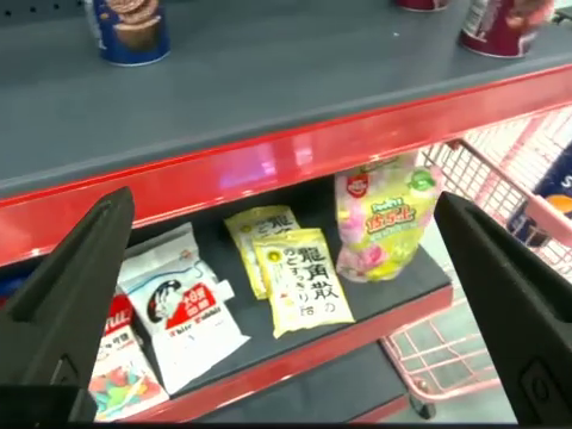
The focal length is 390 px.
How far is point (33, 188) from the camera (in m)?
0.245
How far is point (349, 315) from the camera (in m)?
0.629
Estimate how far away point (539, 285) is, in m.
0.090
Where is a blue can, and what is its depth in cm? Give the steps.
Pixel: (128, 22)
Endpoints: (94, 33), (167, 33)
Span in pixels = 167 - 94 = 73 px
True span: about 6.4 cm
Depth = focal length * true span / span in pixels = 390 * 6.4 / 73 = 34.2 cm
